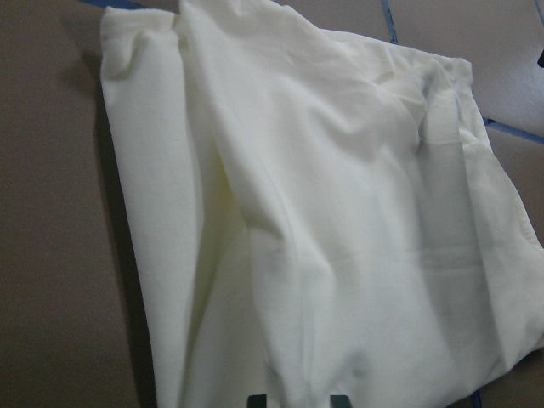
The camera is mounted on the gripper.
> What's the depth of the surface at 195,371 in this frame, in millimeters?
174
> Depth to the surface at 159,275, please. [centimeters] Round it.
17
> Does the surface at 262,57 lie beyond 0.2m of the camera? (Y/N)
Y
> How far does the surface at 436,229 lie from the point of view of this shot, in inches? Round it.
12
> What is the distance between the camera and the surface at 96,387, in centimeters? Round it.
15
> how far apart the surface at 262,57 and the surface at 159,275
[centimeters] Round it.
15
